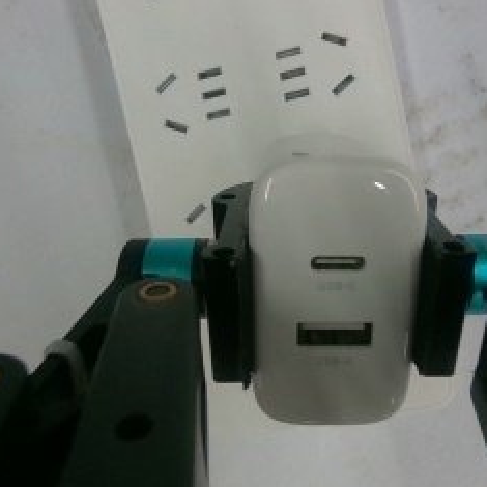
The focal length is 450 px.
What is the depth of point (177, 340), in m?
0.065
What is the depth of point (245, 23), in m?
0.136
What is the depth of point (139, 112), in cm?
14.4
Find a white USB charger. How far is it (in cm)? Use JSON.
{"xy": [332, 204], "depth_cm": 8.7}
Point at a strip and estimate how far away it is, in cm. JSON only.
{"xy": [260, 90], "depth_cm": 13.8}
